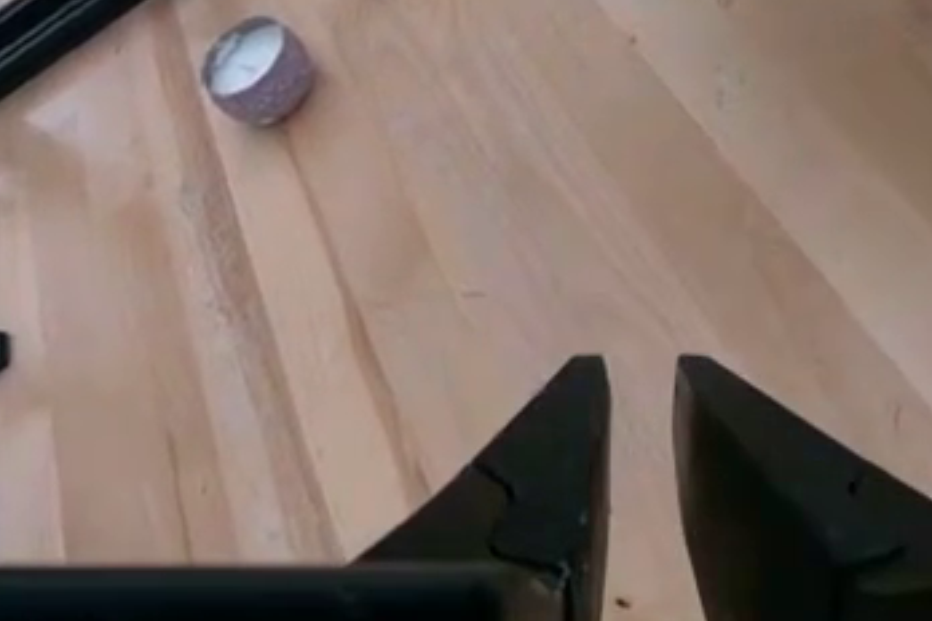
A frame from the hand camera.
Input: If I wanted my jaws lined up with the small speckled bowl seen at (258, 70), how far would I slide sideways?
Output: left: 17.8cm
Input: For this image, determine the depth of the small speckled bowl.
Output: 49.1cm
